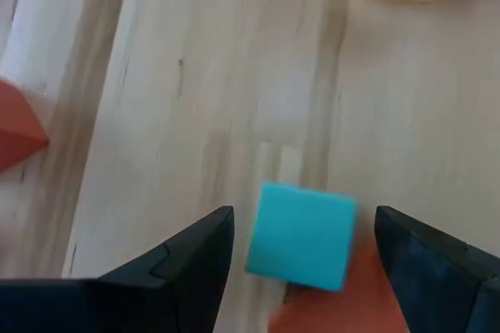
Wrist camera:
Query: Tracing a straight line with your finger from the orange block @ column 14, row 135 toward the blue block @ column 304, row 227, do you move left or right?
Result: right
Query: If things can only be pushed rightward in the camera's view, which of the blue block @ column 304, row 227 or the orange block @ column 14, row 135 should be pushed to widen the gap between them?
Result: the blue block
